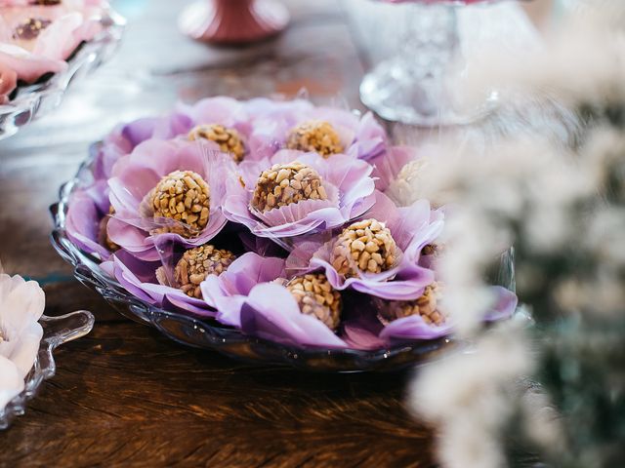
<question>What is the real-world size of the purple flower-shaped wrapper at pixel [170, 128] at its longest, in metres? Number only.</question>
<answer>0.078</answer>
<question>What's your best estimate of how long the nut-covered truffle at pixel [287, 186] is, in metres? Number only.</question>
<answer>0.030</answer>
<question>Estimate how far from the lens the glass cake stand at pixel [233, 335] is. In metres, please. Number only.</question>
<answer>0.434</answer>
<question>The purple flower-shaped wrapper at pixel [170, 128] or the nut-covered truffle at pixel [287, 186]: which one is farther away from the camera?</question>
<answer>purple flower-shaped wrapper</answer>
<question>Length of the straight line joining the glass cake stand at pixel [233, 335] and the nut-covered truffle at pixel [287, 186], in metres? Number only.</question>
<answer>0.073</answer>
